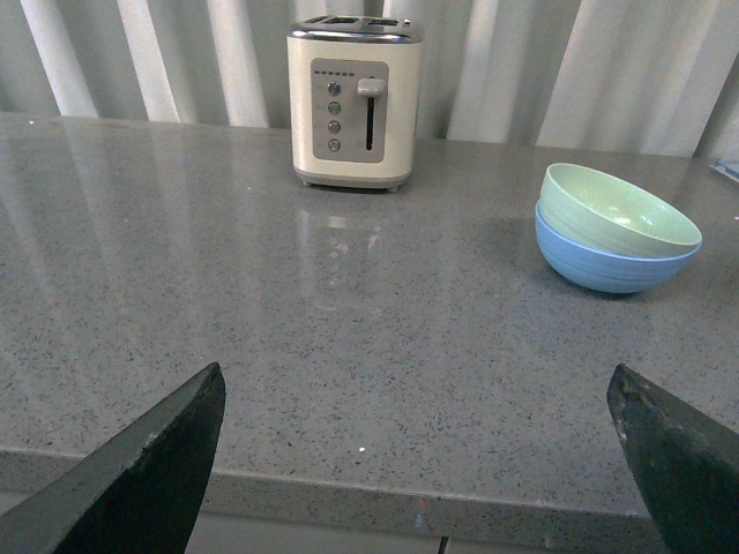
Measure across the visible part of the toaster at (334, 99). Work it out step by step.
Physical size ≈ 14.1 cm
Edge pixels: (290, 97), (416, 105)
Size in pixels = √((416 − 290)² + (105 − 97)²) = 126 px
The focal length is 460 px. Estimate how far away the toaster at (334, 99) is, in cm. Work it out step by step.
Distance from the camera = focal length × physical size / size in pixels = 460 × 14.1 / 126 = 51.5 cm
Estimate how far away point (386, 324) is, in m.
0.35
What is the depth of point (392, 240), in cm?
47.3
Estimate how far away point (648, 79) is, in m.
0.73
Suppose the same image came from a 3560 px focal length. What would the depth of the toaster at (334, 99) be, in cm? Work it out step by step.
Distance from the camera = focal length × physical size / size in pixels = 3560 × 14.1 / 126 = 398.4 cm
